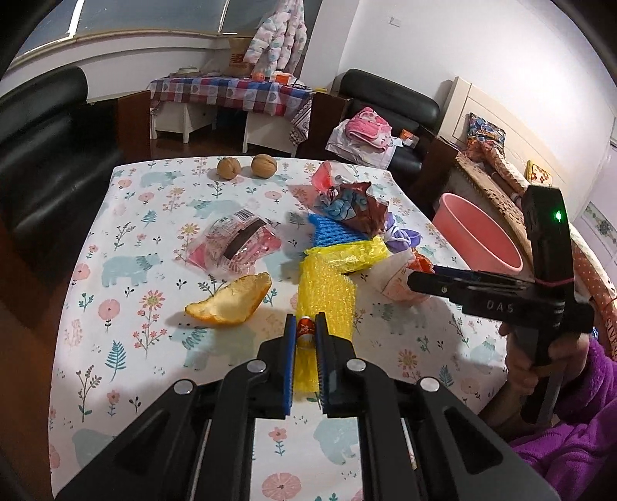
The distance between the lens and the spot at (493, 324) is 23.6 centimeters.
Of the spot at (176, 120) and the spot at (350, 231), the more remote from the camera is the spot at (176, 120).
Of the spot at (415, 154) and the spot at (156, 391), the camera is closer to the spot at (156, 391).
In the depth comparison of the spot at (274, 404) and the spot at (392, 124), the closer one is the spot at (274, 404).
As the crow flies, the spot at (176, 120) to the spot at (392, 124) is 159.0 centimeters.
